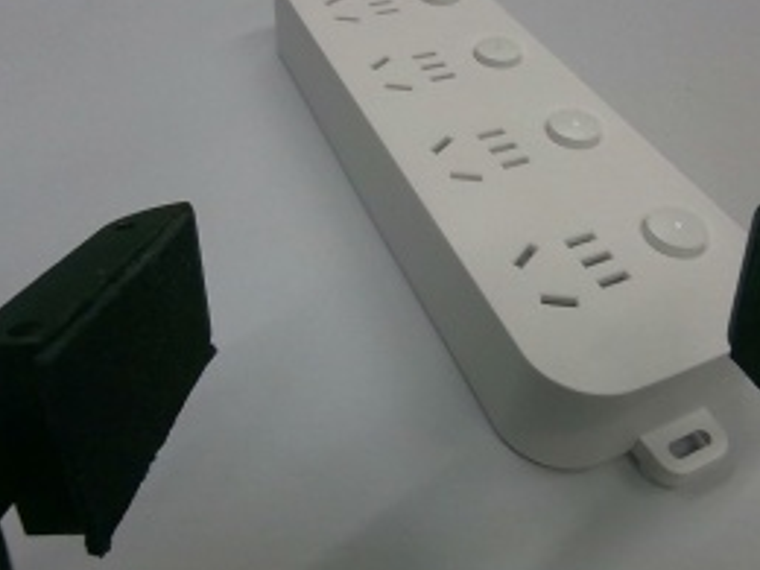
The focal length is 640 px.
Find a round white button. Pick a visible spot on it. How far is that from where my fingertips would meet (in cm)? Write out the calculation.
Where the fingertips would meet: at (480, 277), depth ~ 11.2 cm
Round white button: at (676, 232), depth ~ 15.0 cm
Ahead = object depth - fingertip depth = 15.0 - 11.2 = 3.8 cm
Right of the fingertips ~ 5.0 cm
Down from the fingertips ~ -1.0 cm
Distance = sqrt(ahead**2 + right**2 + down**2) = sqrt(3.8**2 + 5.0**2 + (-1.0)**2) = 6.4 cm
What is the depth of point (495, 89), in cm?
19.0
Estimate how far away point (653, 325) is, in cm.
13.3
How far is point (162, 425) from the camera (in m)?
0.085
